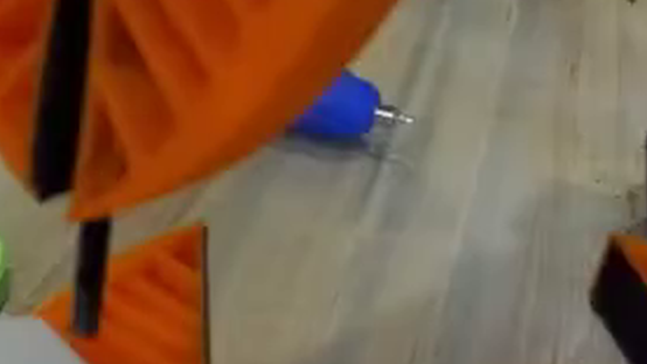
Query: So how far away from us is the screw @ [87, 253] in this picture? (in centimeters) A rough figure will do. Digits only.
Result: 13
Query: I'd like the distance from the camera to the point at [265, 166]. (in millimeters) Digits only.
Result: 515
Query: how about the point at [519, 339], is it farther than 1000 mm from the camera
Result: No.
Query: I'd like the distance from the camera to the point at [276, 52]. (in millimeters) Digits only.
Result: 116
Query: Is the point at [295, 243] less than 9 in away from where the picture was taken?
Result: No.
